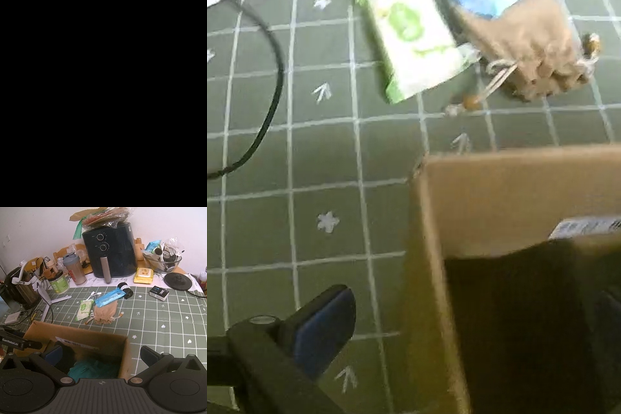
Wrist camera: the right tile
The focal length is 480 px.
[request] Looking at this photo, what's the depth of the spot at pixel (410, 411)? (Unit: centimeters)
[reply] Around 26.8 centimeters
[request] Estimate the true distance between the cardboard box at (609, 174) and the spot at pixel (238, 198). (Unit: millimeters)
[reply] Around 241 millimeters
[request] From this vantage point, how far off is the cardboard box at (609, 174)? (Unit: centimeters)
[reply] Around 16.0 centimeters
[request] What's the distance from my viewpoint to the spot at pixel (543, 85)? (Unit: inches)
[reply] Around 13.2 inches
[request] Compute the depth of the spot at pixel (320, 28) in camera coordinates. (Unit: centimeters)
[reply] Around 36.6 centimeters
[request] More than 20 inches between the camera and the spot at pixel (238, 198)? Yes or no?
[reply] No
